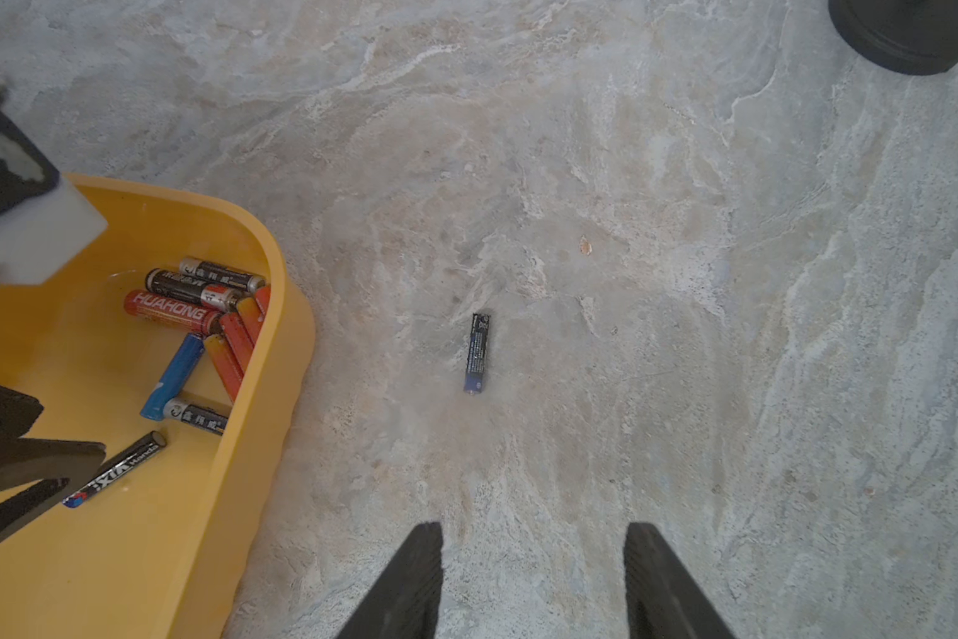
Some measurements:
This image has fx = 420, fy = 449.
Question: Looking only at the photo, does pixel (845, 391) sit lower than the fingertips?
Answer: No.

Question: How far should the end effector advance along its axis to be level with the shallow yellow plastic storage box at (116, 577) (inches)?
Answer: Only counting the approach direction, the shallow yellow plastic storage box at (116, 577) is forward of the fingertip plane by 2.4 in.

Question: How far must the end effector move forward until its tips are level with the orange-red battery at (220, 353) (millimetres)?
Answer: The approach depth from the fingertips to the orange-red battery at (220, 353) is about 130 mm.

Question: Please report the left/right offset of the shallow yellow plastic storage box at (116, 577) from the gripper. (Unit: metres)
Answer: The left/right displacement of the shallow yellow plastic storage box at (116, 577) relative to the tool tip is 0.201 m left.

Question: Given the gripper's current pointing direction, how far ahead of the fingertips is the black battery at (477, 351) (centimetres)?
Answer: In the pointing direction, the distance still to close between the jaws and the black battery at (477, 351) is 13.9 cm.

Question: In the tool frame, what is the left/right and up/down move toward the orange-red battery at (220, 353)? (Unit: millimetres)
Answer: To center the orange-red battery at (220, 353) on the tool axis, the gripper moves 172 mm left and 41 mm down.

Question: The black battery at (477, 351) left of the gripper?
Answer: Yes.

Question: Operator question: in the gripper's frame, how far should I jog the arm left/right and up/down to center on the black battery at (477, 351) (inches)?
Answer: Aligning the claw with the black battery at (477, 351) in the tool frame takes 1.3 in left and 1.8 in down.

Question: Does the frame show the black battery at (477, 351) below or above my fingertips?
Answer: In the frame, the black battery at (477, 351) is above the fingertips.

